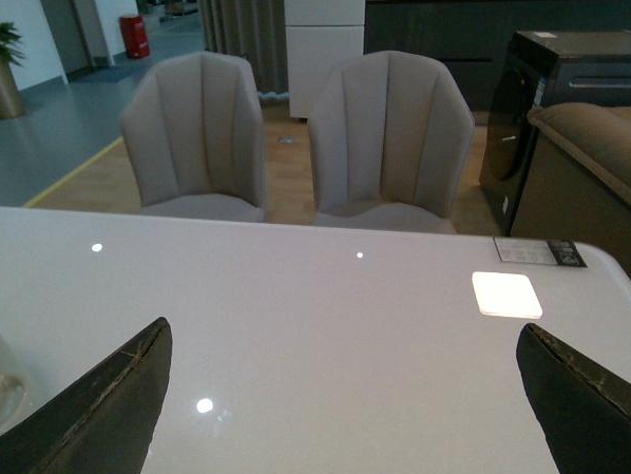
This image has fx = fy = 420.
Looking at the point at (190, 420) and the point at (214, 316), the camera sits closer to the point at (190, 420).
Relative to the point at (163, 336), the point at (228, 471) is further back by 0.31 metres.
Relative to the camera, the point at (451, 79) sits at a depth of 1.11 metres.
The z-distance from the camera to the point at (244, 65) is 1.16 metres.
